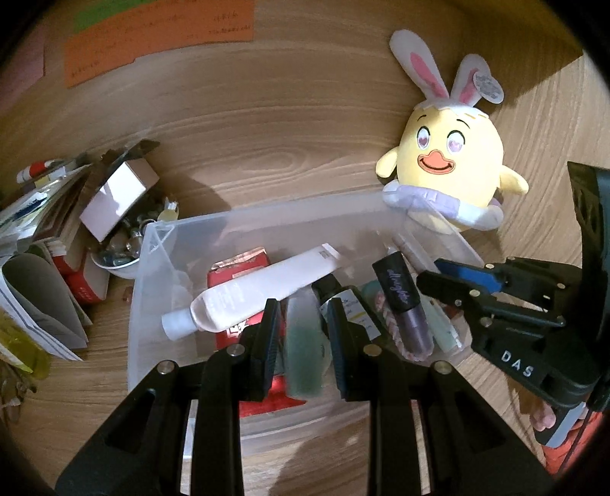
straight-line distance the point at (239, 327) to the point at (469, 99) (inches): 14
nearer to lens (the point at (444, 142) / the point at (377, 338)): point at (377, 338)
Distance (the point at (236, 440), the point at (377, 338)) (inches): 5
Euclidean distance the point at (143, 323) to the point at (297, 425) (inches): 5
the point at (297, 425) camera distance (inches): 5
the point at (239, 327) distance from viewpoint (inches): 6
